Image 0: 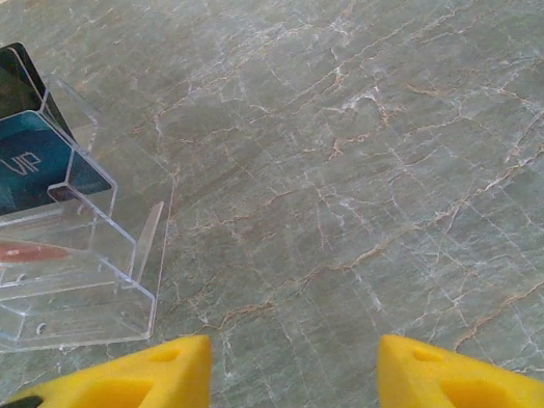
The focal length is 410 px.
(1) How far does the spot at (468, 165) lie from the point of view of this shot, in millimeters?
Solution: 195 millimetres
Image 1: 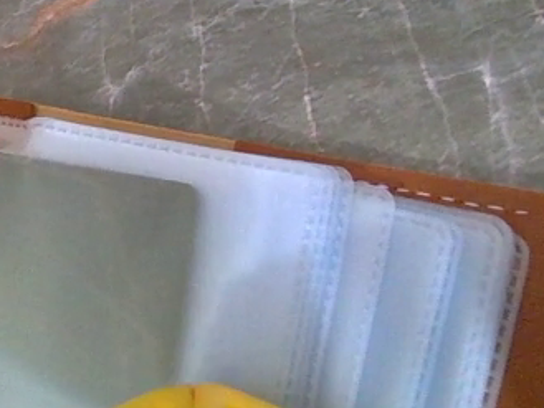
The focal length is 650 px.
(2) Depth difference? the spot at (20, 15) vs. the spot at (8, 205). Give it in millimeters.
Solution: 35 millimetres
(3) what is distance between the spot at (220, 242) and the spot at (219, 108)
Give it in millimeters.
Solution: 29 millimetres
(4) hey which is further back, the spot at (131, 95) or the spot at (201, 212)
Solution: the spot at (131, 95)
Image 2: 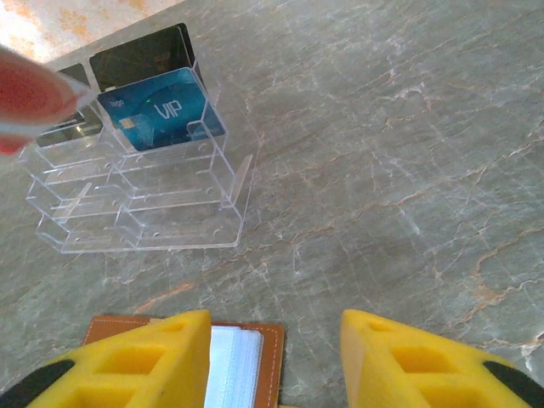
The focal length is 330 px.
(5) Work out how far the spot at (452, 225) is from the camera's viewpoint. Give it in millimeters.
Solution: 195 millimetres
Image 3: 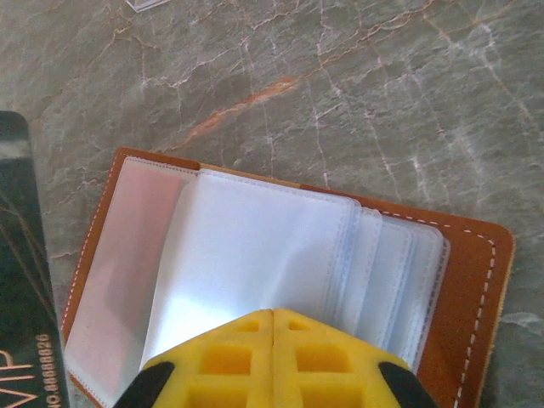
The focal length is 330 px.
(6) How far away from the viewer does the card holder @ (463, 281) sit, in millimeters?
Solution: 77 millimetres
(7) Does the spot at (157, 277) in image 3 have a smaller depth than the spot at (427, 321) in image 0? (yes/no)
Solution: yes
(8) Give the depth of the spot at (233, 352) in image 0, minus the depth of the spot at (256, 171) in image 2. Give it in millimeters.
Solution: -79 millimetres
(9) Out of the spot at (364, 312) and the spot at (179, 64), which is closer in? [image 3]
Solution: the spot at (364, 312)
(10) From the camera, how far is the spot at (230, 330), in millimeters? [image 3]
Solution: 77 millimetres
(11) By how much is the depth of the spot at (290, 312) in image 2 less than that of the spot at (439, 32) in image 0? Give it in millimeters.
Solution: 36 millimetres
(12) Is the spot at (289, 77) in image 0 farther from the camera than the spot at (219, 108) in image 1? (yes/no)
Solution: yes
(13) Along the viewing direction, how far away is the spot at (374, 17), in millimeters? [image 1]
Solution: 103 millimetres
